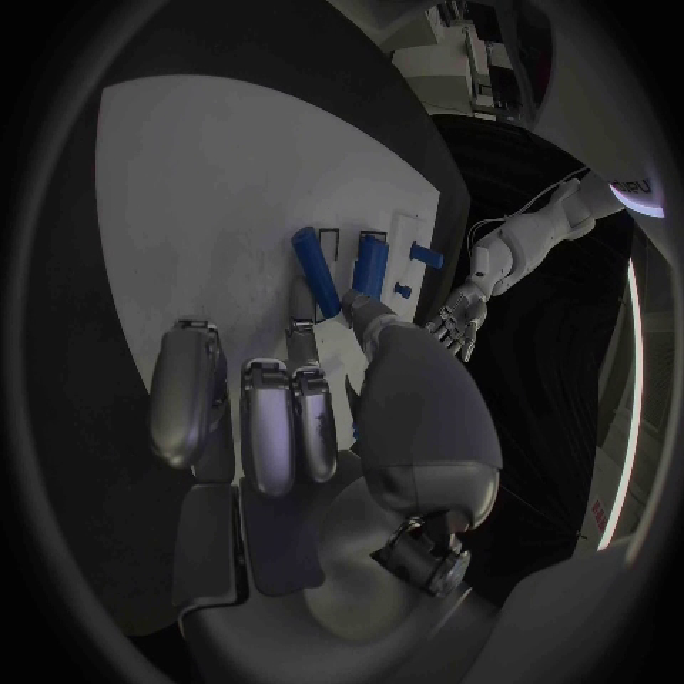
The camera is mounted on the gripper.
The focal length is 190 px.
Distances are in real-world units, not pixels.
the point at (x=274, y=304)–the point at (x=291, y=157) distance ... 8cm
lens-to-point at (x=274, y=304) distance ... 13cm
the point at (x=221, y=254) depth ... 9cm
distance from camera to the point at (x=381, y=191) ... 16cm
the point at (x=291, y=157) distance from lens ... 9cm
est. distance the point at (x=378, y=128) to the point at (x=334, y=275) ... 12cm
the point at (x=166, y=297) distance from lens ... 7cm
